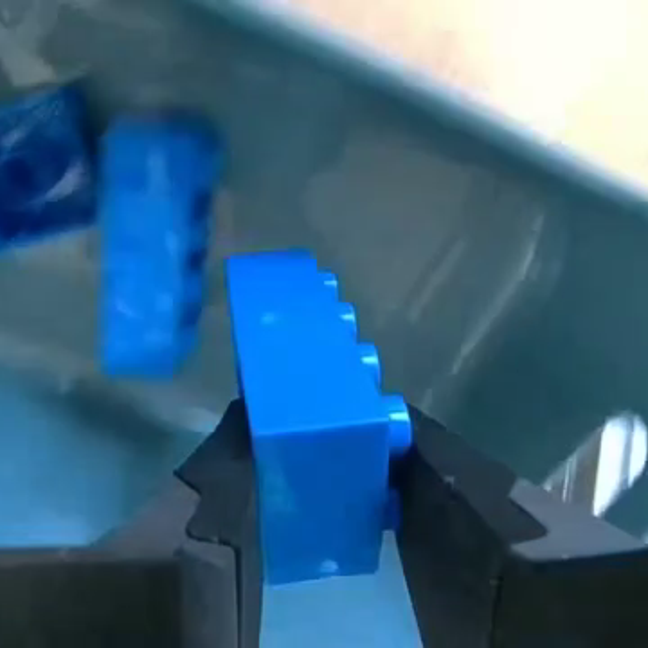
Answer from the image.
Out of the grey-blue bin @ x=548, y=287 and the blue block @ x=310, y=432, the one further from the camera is the grey-blue bin.
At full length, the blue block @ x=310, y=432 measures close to 0.061 meters.
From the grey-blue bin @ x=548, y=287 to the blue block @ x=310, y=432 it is 0.134 meters.
